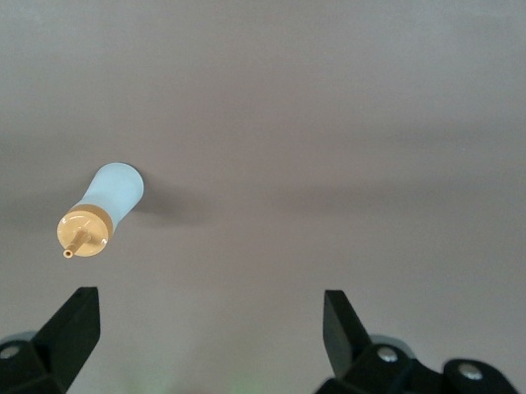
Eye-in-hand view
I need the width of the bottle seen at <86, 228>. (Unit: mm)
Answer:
49 millimetres
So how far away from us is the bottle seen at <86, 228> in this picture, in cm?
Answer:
39.2 centimetres
